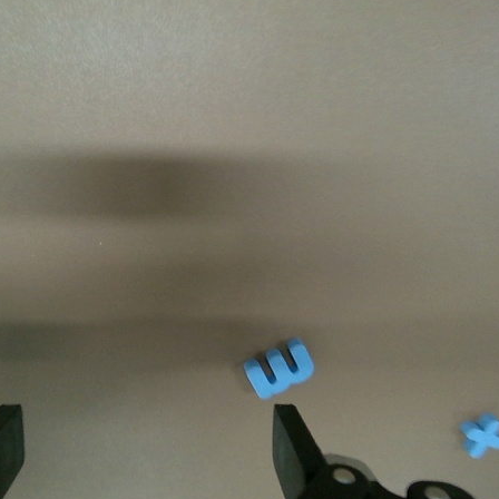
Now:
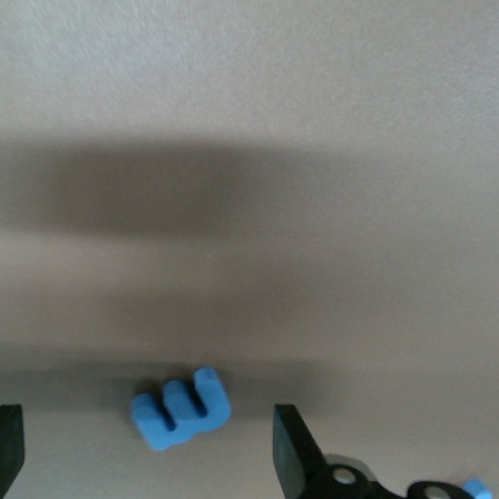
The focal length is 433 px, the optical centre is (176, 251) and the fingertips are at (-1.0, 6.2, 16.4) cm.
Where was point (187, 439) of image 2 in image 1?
[285, 389]
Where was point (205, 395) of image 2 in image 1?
[296, 357]
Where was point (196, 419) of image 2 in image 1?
[290, 374]
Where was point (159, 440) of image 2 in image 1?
[265, 391]
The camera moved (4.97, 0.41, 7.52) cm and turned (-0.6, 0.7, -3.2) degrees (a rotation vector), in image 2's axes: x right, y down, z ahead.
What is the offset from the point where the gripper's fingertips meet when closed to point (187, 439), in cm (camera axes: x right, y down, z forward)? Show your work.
In image 1: (285, 389)
Lens distortion: small
Corrected for the turn = (285, 389) rotated by (0.6, -0.7, 3.2) degrees = (271, 389)
Parallax in x = 271 - 187 = 84 px
Pixels from centre = 271 - 176 = 95 px
Depth = (focal length × move right - pixels from centre × move ahead) / parallax = (433 × 4.97 - 95 × 7.52) / 84 = (2152.01 - 714.4) / 84 = 1437.61 / 84 = 17.1 cm
Right of the camera = (x - centre x) × depth / focal length = (187 - 176) × 17.1 / 433 = 0.4 cm
Down from the camera = (y - centre y) × depth / focal length = (439 - 251) × 17.1 / 433 = 7.4 cm
Offset = (right, down, depth) - fingertips = (0.4, 7.4, 17.1) - (-1.0, 6.2, 16.4) = (1.4, 1.2, 0.7) cm
Between the fingers? maybe
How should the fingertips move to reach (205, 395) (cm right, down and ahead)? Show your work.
In image 1: (296, 357)
Lens distortion: small
Corrected for the turn = (296, 357) rotated by (0.6, -0.7, 3.2) degrees = (284, 358)
Parallax in x = 284 - 205 = 79 px
Pixels from centre = 284 - 176 = 108 px
Depth = (focal length × move right - pixels from centre × move ahead) / parallax = (433 × 4.97 - 108 × 7.52) / 79 = (2152.01 - 812.16) / 79 = 1339.85 / 79 = 17.0 cm
Right of the camera = (x - centre x) × depth / focal length = (205 - 176) × 17.0 / 433 = 1.1 cm
Down from the camera = (y - centre y) × depth / focal length = (395 - 251) × 17.0 / 433 = 5.7 cm
Offset = (right, down, depth) - fingertips = (1.1, 5.7, 17.0) - (-1.0, 6.2, 16.4) = (2.1, -0.5, 0.6) cm
Between the fingers? maybe
